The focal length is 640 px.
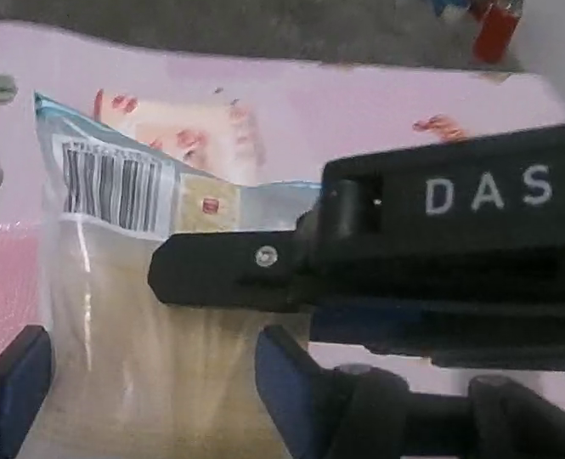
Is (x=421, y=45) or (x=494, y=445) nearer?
(x=494, y=445)

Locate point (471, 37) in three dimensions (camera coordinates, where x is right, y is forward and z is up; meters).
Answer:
(0.509, 1.564, 0.485)

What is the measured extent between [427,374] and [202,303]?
28.3 cm

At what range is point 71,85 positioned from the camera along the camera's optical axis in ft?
1.481

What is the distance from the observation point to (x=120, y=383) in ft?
0.510

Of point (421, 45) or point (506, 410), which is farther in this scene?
point (421, 45)

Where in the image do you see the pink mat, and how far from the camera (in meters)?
(362, 105), 0.546 meters

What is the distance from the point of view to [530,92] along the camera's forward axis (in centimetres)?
63.4

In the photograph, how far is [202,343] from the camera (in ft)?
0.528

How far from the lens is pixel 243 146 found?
407 mm

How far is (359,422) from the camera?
89 mm

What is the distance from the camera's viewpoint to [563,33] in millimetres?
1387

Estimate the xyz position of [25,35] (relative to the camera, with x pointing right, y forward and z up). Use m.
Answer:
(-0.205, 0.468, 0.158)

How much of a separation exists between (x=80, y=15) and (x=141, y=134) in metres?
1.034

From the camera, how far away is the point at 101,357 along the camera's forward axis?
15.4cm

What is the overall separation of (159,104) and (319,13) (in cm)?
116.0

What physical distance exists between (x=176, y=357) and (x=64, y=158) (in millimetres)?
60

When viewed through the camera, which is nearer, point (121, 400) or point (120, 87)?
point (121, 400)
